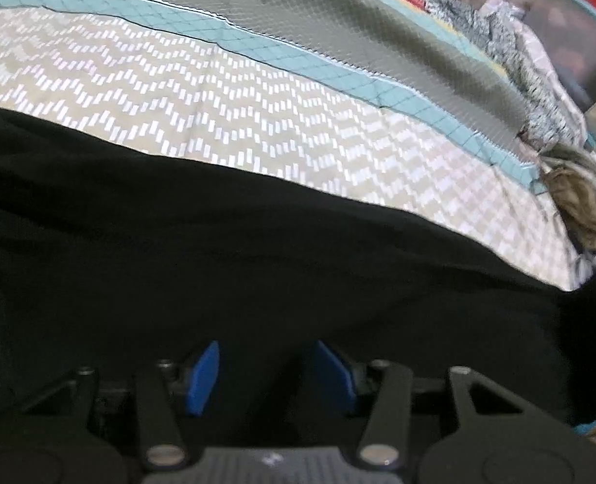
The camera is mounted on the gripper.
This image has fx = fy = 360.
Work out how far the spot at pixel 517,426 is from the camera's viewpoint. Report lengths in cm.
About 6.1 centimeters
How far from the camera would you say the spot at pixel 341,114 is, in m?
About 0.396 meters
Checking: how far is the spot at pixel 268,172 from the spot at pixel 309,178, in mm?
About 38 millimeters
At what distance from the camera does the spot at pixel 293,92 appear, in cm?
About 37.7 centimeters
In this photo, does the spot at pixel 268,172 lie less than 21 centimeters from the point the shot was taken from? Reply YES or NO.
NO
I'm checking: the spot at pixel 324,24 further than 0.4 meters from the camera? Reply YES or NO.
YES
